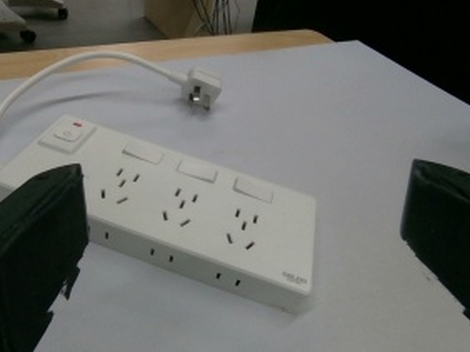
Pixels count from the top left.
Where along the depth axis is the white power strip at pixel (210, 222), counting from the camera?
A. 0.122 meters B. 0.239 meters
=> B.
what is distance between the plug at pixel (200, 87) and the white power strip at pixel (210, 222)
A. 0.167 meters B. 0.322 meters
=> A.
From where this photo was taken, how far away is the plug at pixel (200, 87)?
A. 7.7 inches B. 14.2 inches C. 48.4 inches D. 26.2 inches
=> B.
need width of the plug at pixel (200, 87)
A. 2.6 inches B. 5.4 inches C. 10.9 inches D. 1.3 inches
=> D.
